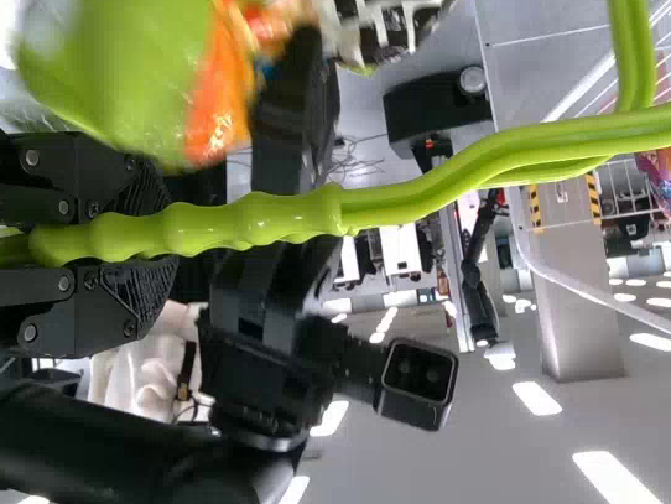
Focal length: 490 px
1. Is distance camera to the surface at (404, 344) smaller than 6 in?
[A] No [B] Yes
A
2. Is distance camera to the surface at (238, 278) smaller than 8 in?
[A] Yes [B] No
B
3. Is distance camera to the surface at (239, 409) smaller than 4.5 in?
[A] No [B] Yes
A
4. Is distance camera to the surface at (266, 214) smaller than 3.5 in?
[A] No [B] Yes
A
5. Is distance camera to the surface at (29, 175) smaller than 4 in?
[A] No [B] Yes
A
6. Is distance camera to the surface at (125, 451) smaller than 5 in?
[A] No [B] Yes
A
